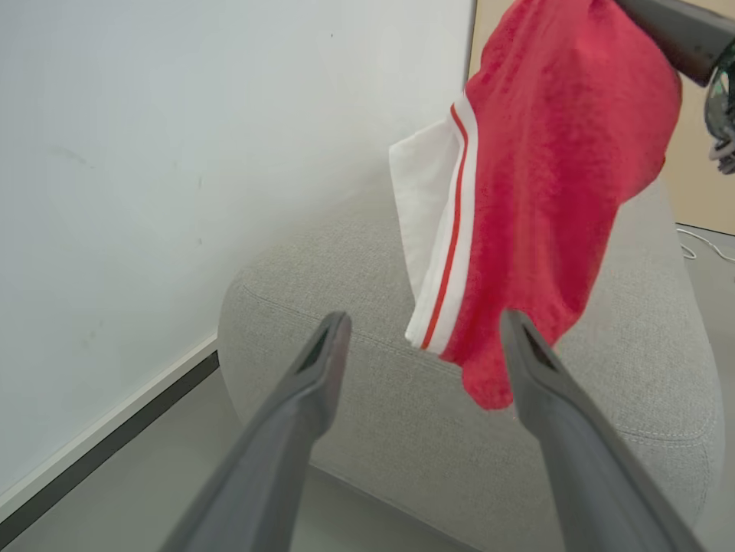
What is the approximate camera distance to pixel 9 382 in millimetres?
469

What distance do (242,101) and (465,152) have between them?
598 mm

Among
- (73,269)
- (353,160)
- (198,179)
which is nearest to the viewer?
(73,269)

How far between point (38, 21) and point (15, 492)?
22.02 inches

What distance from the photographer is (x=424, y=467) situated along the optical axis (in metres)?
0.326

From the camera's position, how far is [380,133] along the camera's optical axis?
1071 millimetres

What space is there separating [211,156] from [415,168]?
1.748 feet

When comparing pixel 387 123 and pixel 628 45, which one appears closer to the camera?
pixel 628 45

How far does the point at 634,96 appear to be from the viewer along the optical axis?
138 millimetres

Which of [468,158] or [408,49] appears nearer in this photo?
[468,158]

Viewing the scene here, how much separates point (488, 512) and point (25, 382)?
0.559 metres

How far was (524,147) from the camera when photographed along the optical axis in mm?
148

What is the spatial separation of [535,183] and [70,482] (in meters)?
0.718

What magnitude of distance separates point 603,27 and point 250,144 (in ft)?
2.126

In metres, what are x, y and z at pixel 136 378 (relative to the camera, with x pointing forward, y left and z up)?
(0.615, 0.359, -0.161)

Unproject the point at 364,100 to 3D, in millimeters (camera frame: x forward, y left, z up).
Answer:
(962, 4, 440)

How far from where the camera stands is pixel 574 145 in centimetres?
13.6

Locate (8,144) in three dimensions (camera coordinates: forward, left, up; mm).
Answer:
(425, 376, 138)

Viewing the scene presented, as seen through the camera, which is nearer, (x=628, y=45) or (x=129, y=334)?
(x=628, y=45)

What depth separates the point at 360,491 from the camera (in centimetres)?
40.7

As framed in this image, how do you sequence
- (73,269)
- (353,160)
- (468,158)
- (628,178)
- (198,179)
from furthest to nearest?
(353,160) > (198,179) > (73,269) > (468,158) > (628,178)

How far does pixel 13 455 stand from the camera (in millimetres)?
486

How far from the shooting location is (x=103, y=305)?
549 mm
